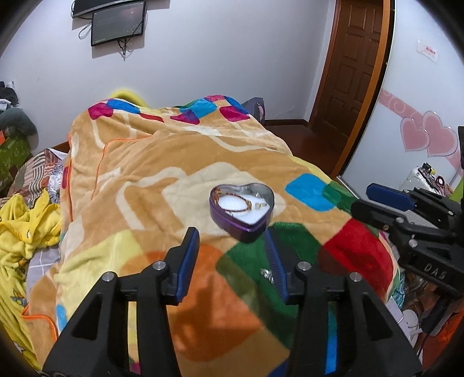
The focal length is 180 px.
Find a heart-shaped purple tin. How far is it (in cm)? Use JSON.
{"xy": [245, 221], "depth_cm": 22.6}
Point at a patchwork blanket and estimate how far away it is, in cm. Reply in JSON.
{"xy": [142, 170], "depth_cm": 31.7}
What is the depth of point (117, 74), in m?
0.93
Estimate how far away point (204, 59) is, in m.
1.16
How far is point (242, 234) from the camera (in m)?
0.23
